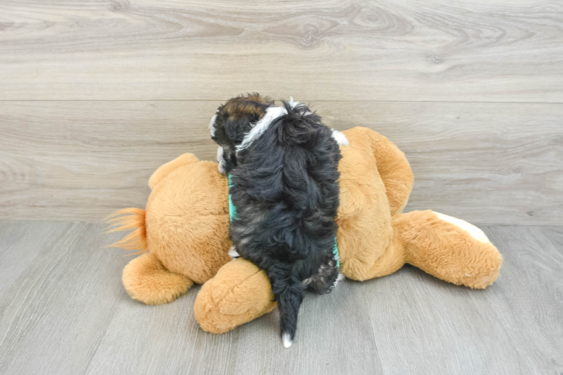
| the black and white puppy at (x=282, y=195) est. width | 11.5 cm |
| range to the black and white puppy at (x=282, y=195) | 50.3 cm |
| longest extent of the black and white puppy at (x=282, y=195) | 27.3 cm |
